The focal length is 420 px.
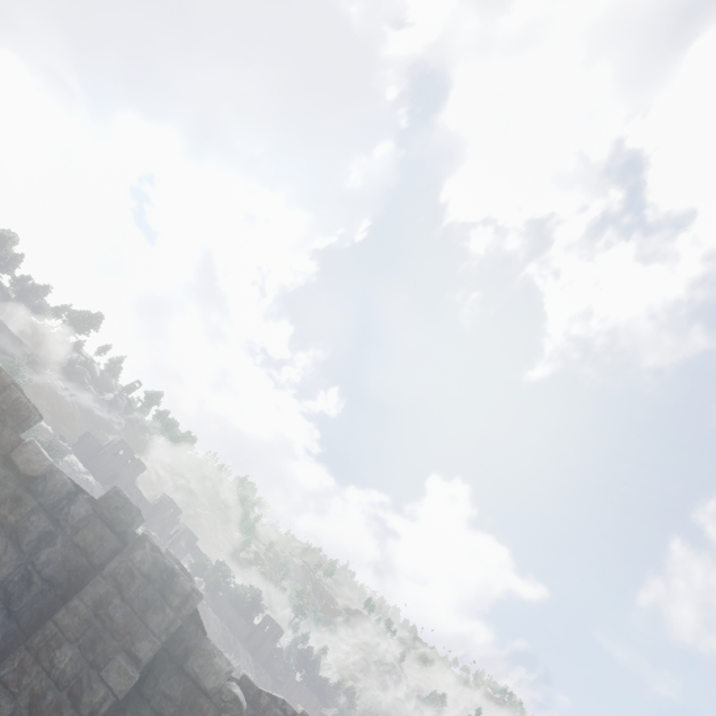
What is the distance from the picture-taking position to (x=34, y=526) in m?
6.23

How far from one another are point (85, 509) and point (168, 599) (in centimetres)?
192

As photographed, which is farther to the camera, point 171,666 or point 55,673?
point 171,666

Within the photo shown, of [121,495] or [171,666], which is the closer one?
[171,666]

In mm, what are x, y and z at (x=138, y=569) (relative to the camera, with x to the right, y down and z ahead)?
(-3102, 2953, 6056)

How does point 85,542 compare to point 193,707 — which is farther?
point 85,542

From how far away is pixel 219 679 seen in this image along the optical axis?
607 centimetres

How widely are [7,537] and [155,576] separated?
2.17 metres

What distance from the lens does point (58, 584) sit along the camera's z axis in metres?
6.02

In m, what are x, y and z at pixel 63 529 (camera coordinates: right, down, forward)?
(-4.35, 2.50, 6.33)

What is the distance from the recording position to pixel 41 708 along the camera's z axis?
5.15 meters

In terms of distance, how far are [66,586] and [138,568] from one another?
3.32 ft

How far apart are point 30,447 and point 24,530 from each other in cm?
120

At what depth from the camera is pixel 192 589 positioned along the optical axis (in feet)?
20.2

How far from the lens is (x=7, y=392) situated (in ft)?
21.6

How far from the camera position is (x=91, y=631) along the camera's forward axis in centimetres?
560

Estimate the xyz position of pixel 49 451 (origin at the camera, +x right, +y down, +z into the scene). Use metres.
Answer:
(-29.12, 8.66, 40.06)

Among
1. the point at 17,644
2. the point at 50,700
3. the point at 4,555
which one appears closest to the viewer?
the point at 50,700

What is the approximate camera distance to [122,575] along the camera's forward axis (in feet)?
19.6

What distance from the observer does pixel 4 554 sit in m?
5.99

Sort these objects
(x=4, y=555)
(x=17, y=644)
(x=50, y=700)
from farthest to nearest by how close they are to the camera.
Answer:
1. (x=4, y=555)
2. (x=17, y=644)
3. (x=50, y=700)

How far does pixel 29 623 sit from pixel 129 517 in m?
1.59

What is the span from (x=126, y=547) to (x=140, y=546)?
0.19 meters
